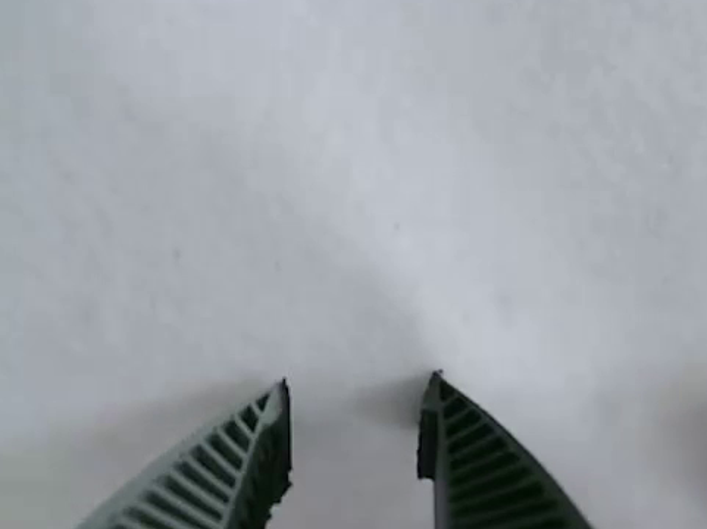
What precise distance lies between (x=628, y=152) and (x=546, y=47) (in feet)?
0.076

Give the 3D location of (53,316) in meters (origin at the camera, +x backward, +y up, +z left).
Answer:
(-0.124, -0.010, 0.057)

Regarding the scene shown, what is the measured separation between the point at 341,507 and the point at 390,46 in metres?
0.086

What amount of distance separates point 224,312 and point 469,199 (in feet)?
0.163

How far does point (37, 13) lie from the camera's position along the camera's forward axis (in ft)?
0.381

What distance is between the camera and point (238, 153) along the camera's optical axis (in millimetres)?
119

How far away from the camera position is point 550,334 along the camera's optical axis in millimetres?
124

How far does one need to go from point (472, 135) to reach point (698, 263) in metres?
0.047

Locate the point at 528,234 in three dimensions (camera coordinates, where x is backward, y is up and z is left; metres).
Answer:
(-0.121, 0.005, -0.032)

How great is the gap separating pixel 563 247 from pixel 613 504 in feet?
0.167

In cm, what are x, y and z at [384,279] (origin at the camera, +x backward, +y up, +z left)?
(-12.2, -0.3, -0.6)

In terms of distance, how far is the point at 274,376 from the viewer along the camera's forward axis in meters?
0.125

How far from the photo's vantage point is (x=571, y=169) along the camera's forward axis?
0.120 meters

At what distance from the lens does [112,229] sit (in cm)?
12.1

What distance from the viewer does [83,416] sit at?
0.414 ft

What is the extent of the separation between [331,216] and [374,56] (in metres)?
0.029

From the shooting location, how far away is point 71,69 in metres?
0.117

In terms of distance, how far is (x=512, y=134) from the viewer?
11.9 cm
